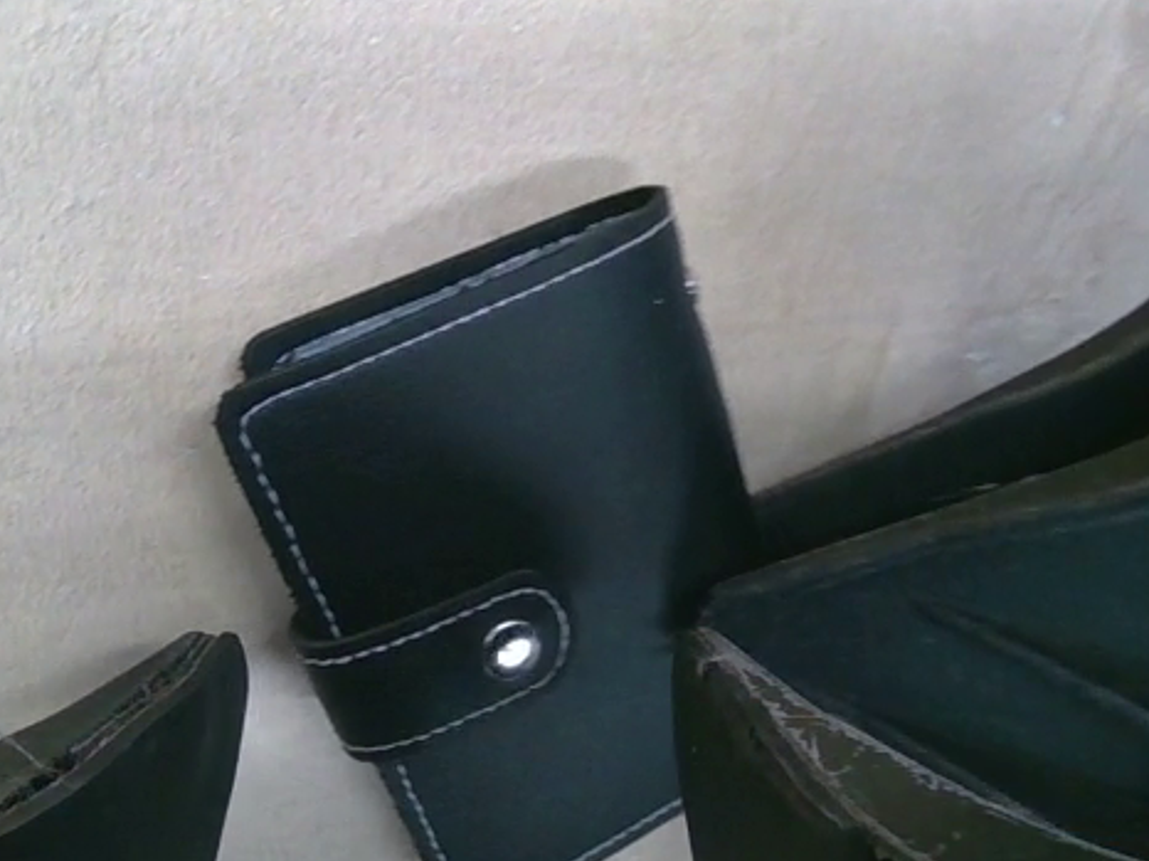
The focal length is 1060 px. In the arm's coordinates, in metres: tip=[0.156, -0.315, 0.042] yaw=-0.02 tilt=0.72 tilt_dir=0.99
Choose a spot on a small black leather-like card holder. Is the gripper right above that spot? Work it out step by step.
Small black leather-like card holder: pixel (474, 430)
Spot straight below the gripper: (430, 633)
Gap right in the picture ≈ 0.008 m
Gap up in the picture ≈ 0.029 m
Picture right, in the arm's axes = (cos(yaw), sin(yaw)) = (cos(-0.02), sin(-0.02)) = (1.000, -0.020)
Picture up, in the arm's axes = (-sin(yaw), cos(yaw)) = (0.020, 1.000)
Move = gap right × picture right + gap up × picture up = 0.008 × (1.000, -0.020) + 0.029 × (0.020, 1.000) = (0.009, 0.029) m
Target = tip + move = (0.156, -0.315) + (0.009, 0.029) = (0.165, -0.286) m
Distance to move = √(0.009² + 0.029²) = 0.030 m
Lined up (within 0.02 m)? 0.030 ≥ 0.02, so no
